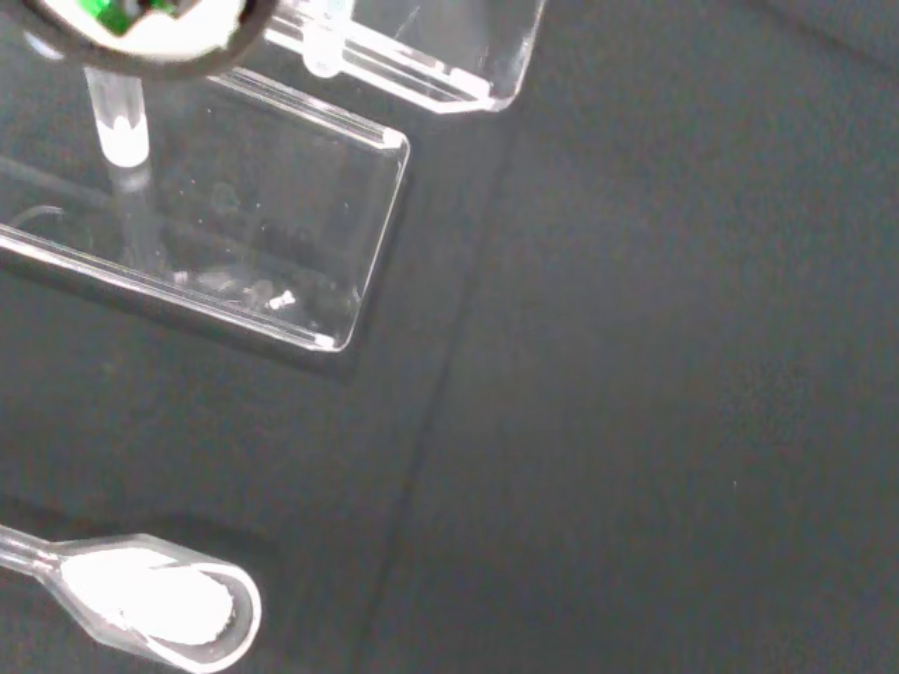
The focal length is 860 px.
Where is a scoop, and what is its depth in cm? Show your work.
Location: (163, 603)
Endpoints: (107, 645), (143, 535)
Apparent size = sqrt((143 - 107)**2 + (645 - 535)**2) = 116 px
Real size ~ 3.5 cm
Distance = focal length * real size / apparent size = 860 * 3.5 / 116 = 25.9 cm
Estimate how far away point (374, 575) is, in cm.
31.2
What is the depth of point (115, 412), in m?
0.30
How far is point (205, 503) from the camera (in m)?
0.30
